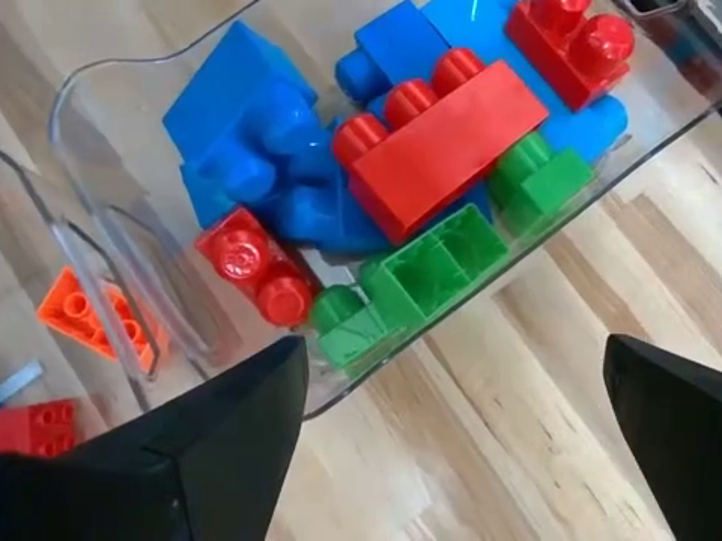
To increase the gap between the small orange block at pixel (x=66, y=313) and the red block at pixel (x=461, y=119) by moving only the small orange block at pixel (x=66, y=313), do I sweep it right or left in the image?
left
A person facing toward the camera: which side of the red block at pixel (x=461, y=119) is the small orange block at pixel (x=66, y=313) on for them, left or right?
right
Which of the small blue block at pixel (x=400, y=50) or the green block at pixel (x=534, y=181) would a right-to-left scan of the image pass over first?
the green block
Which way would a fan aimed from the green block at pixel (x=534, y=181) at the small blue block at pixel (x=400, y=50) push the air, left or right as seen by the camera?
left
